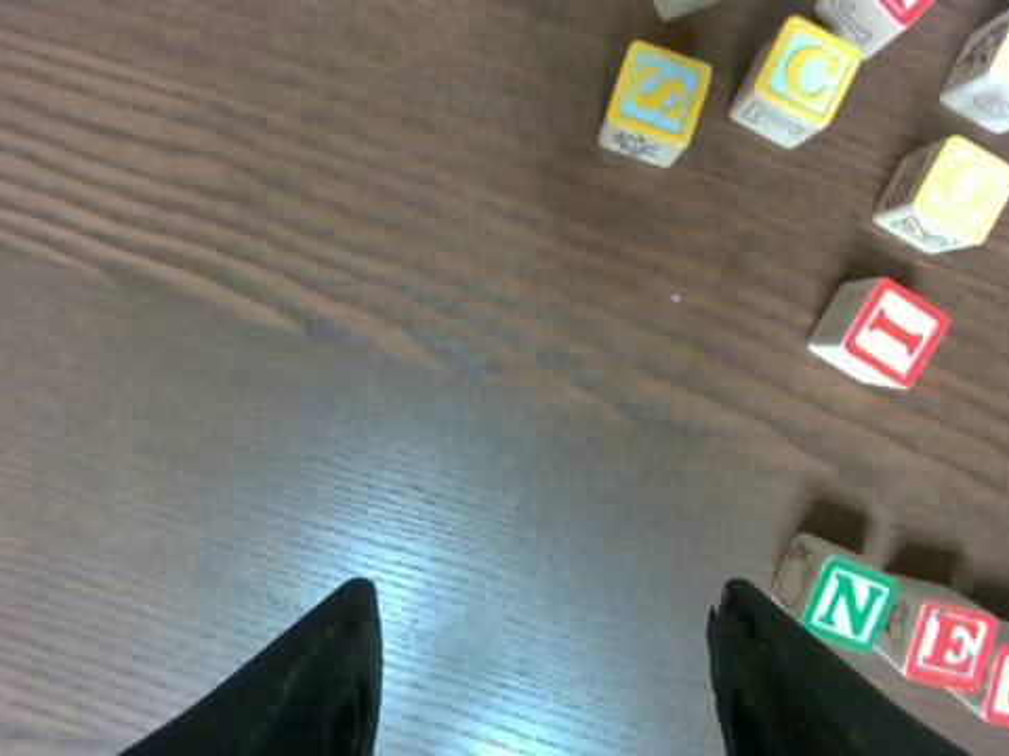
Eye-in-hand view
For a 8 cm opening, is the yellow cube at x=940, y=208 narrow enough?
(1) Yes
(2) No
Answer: 1
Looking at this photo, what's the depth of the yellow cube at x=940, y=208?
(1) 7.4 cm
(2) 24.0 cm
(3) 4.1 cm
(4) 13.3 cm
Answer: 2
